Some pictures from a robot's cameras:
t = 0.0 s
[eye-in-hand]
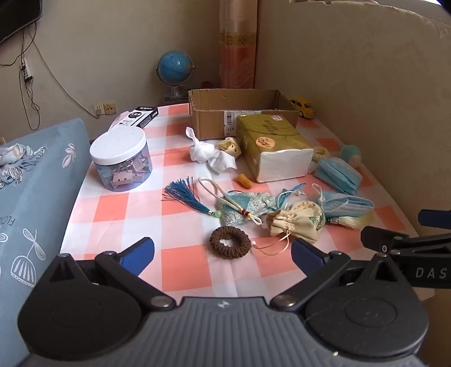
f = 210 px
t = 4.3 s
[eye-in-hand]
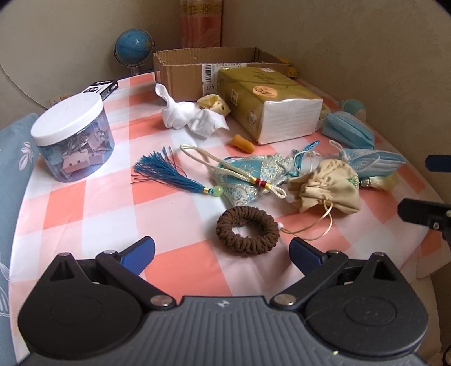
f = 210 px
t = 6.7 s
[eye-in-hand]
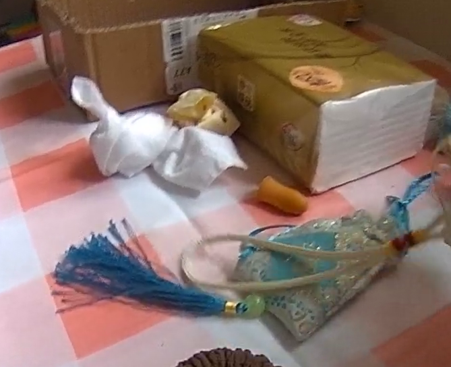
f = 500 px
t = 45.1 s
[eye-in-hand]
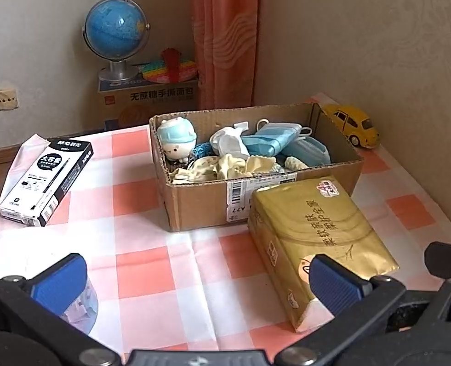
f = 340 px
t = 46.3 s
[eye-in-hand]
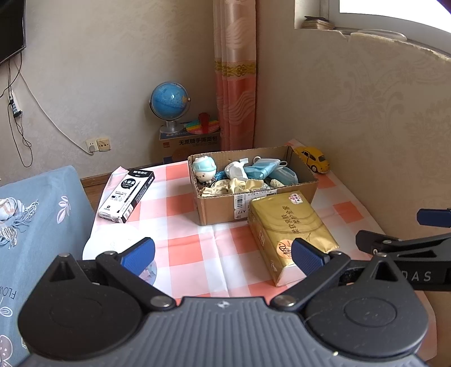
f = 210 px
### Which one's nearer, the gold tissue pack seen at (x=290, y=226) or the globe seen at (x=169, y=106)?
The gold tissue pack

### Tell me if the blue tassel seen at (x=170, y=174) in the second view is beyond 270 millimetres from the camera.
No

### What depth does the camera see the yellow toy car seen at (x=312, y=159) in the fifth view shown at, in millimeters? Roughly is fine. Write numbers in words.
Four hundred ninety-seven millimetres

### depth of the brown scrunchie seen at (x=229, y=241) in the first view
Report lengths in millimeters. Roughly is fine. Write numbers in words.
Two hundred fifty-five millimetres

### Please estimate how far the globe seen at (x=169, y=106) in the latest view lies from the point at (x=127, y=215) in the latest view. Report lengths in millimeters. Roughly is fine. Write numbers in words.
Seven hundred eighty millimetres

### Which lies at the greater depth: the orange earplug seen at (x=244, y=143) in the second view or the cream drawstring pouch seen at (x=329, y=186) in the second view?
The orange earplug

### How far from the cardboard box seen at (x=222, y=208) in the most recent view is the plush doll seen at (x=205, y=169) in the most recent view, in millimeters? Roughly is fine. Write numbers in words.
Ninety-three millimetres

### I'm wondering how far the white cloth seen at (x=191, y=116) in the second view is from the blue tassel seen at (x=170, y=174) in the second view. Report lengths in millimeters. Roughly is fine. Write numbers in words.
Ninety-one millimetres

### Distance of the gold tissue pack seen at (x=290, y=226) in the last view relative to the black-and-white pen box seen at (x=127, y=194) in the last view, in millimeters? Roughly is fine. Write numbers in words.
Three hundred thirty millimetres

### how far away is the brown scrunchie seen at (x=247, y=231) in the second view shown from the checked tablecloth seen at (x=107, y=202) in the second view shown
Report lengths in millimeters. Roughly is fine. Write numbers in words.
One hundred thirty-seven millimetres

